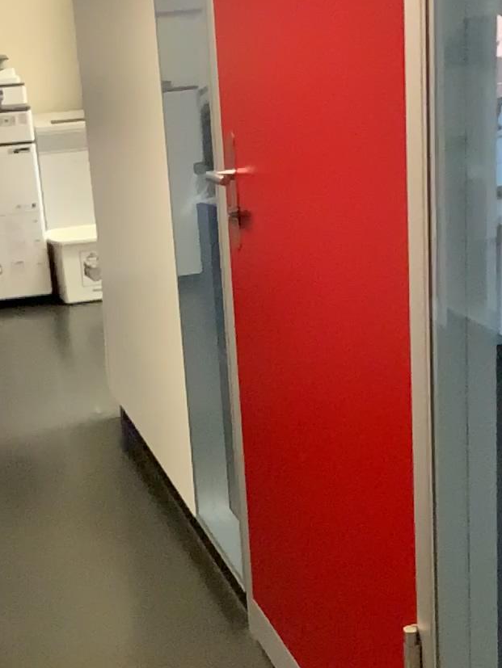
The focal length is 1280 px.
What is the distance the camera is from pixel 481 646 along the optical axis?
1794mm

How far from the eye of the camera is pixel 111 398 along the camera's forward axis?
14.5 ft

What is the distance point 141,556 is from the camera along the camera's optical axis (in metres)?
3.29

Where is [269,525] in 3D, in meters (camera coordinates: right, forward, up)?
(0.04, 2.60, -0.39)

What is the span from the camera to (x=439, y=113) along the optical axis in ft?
5.27

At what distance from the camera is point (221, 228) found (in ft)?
8.86

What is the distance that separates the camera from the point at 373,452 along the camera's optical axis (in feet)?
6.55

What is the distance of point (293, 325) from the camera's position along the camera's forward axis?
7.50 feet

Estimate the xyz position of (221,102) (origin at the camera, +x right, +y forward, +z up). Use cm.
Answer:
(-6, 251, 45)

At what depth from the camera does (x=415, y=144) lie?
5.38 feet

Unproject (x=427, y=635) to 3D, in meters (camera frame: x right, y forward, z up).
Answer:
(0.25, 1.79, -0.42)

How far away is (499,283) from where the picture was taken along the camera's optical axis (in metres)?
1.69
